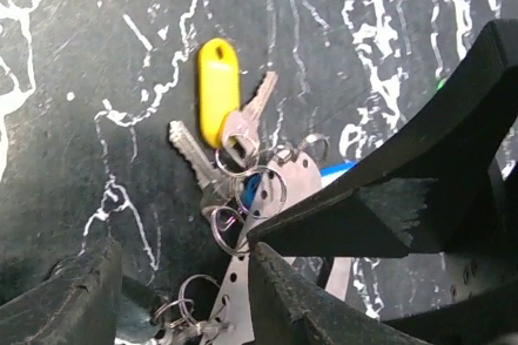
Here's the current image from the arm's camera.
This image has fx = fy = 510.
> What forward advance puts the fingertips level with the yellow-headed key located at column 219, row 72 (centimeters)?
10.1 centimeters
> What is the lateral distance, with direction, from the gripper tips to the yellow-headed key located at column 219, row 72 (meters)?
0.015 meters right
